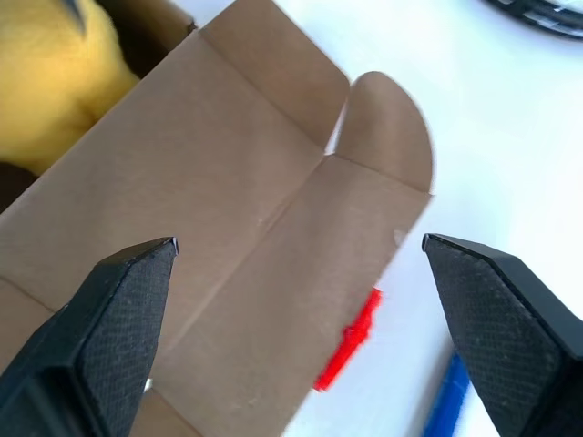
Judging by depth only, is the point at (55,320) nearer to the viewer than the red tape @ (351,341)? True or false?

True

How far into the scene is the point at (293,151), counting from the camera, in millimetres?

219

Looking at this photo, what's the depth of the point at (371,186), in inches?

8

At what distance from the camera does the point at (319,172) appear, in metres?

0.22

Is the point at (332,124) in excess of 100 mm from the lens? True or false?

True

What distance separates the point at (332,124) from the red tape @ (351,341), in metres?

0.13

